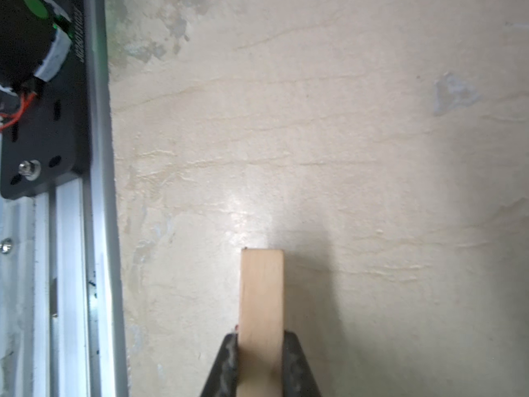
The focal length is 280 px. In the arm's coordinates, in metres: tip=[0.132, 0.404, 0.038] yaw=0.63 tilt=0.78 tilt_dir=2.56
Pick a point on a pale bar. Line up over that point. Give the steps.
Pale bar: at (261, 290)
Where the gripper would land: (256, 354)
Gap right in the image ≈ 0.005 m
Gap up in the image ≈ 0.020 m
Image right, in the arm's axes = (cos(yaw), sin(yaw)) = (cos(0.63), sin(0.63)) = (0.808, 0.589)
Image up, in the arm's axes = (-sin(yaw), cos(yaw)) = (-0.589, 0.808)
Move = gap right · image right + gap up · image up = 0.005 · (0.808, 0.589) + 0.020 · (-0.589, 0.808) = (-0.008, 0.019) m
Target = tip + move = (0.132, 0.404) + (-0.008, 0.019) = (0.124, 0.423) m
Length of the move = √((-0.008)² + 0.019²) = 0.021 m
Lined up before moving (within 0.02 m)? 0.021 ≥ 0.02, so no
